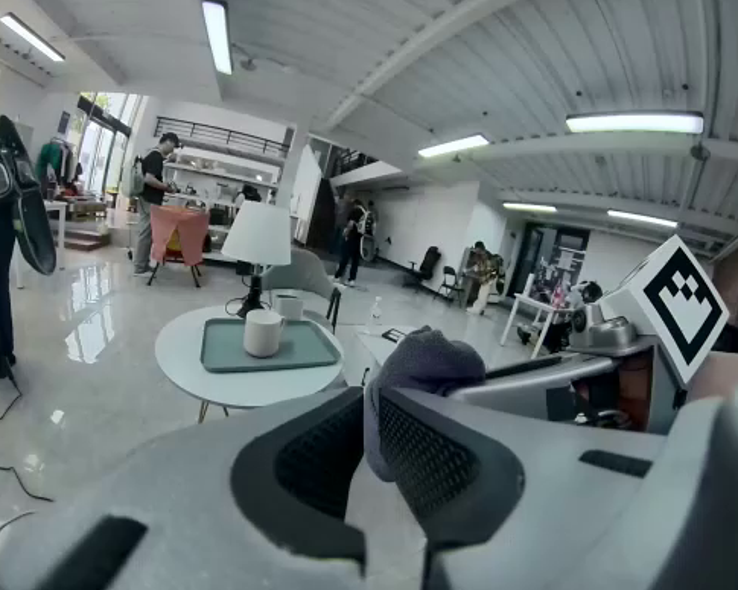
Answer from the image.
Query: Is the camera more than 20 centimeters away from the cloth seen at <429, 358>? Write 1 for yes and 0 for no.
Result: 0
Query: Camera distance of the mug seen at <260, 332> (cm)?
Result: The depth is 48.9 centimeters.
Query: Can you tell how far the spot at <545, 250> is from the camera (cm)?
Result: 504.6 centimeters.
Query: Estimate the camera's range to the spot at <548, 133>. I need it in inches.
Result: Close to 81.7 inches.
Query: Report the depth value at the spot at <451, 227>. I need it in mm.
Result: It's about 4979 millimeters away.
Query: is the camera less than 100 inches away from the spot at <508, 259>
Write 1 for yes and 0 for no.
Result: 0
